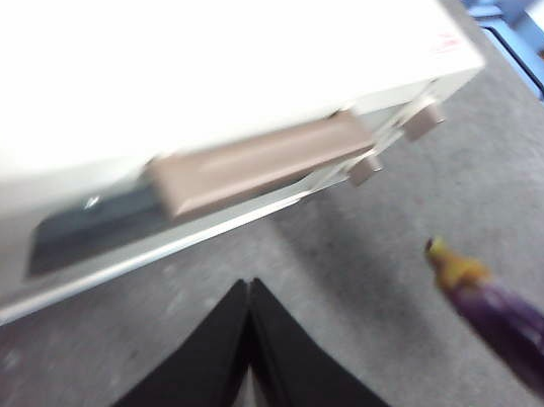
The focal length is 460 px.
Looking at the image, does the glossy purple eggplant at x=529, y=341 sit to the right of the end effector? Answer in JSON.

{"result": true}

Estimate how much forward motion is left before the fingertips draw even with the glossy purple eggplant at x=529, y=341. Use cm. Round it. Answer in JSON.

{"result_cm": 13}

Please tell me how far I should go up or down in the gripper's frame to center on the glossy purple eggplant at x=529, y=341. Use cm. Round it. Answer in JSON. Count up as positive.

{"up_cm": -12}

